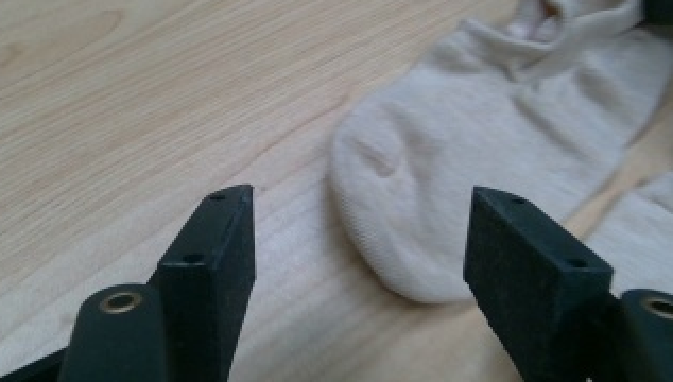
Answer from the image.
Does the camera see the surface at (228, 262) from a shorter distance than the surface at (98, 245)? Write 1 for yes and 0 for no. 1
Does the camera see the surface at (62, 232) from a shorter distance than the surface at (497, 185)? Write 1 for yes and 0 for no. 1
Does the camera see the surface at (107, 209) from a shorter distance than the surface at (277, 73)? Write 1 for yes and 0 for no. 1
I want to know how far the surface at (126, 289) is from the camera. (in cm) It's 6.9 cm away.
